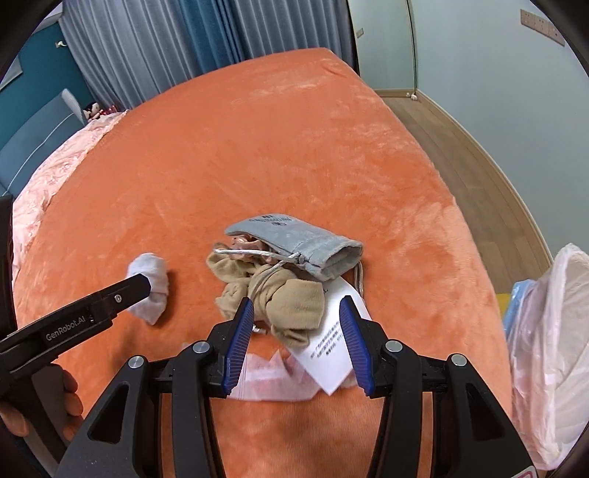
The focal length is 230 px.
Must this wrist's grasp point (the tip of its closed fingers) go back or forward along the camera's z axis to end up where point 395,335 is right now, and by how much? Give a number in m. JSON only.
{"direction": "forward", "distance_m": 0.023}

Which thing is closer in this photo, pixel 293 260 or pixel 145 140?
pixel 293 260

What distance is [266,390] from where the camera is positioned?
5.49 inches

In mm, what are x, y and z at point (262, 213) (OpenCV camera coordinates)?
(-36, -37, 247)

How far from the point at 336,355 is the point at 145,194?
1.288 feet

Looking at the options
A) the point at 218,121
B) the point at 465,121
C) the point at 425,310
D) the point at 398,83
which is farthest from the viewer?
the point at 398,83

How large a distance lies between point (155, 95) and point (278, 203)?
211.0cm

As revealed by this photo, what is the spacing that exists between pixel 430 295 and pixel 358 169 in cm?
16.8

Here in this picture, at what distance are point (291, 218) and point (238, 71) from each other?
1.022m

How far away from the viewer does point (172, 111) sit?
632mm

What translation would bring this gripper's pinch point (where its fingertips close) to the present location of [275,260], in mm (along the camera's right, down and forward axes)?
(-15, -27, 24)

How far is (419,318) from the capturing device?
0.155 m

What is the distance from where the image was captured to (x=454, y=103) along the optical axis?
38.30 inches

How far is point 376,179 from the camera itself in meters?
0.244

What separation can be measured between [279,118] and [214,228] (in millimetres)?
258

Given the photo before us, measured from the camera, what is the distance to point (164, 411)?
141 mm

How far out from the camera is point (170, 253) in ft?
0.799

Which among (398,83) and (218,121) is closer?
(218,121)

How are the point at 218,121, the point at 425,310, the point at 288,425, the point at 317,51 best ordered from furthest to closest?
the point at 317,51 → the point at 218,121 → the point at 425,310 → the point at 288,425

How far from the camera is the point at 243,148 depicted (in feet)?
1.102

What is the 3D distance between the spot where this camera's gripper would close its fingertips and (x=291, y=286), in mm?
15

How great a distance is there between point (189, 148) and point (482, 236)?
1007 mm

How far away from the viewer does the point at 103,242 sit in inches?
11.56

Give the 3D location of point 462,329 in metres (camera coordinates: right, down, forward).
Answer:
(0.135, 0.067, 0.141)

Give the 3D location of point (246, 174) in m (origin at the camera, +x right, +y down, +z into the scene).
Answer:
(-0.066, -0.098, 0.293)

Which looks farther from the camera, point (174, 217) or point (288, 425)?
point (174, 217)

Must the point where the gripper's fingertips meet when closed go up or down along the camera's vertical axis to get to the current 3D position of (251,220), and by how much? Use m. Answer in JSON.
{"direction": "up", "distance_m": 0.058}
